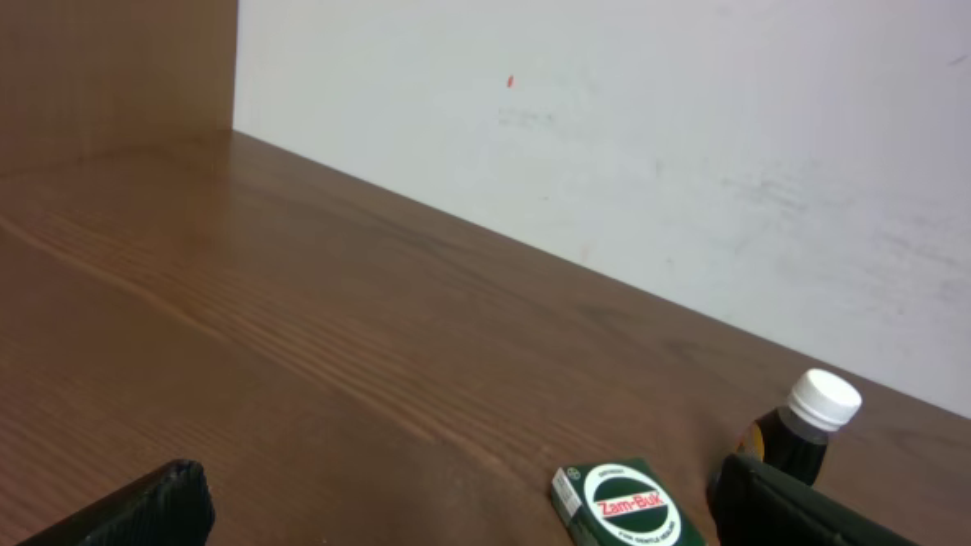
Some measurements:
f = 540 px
Operator: If the image is split into two equal columns numbered 0 and 1 from the right, which holds the white cap @ (824, 399), column 0 or column 1?
Robot: column 0
Operator: In a list sorted by decreasing x-coordinate, would an object exactly at the image centre come after or before the white cap @ (824, 399)?
Robot: after
